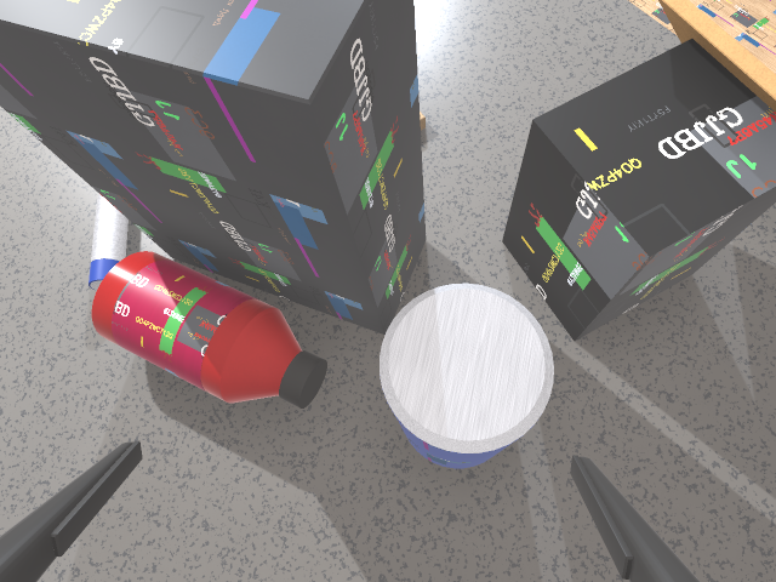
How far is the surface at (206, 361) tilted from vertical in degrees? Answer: 57
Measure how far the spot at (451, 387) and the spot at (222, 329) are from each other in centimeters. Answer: 14.1
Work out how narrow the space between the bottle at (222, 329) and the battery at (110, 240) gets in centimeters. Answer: 3.0
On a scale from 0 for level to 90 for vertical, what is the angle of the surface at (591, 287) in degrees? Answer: 90
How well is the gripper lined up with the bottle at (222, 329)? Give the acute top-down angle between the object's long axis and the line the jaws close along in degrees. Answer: 24
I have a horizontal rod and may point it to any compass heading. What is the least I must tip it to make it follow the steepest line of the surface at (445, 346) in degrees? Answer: 0
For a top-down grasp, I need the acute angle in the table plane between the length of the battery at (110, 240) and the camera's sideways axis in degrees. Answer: 82
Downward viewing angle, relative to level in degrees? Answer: 67
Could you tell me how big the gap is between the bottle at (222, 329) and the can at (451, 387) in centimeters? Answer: 4.4
